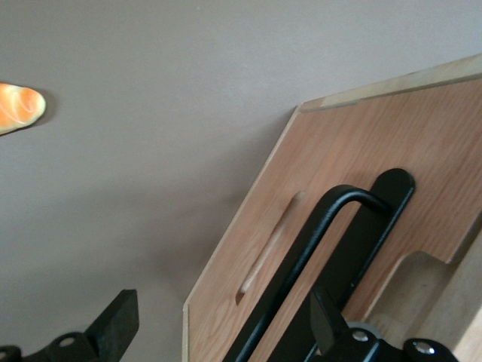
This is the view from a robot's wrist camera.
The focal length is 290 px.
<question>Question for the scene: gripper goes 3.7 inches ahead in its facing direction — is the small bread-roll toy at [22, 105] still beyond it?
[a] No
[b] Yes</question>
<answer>b</answer>
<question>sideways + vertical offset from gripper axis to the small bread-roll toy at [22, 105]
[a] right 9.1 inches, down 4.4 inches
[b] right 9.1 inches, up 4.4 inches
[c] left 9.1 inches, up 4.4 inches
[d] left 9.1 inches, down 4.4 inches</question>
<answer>c</answer>
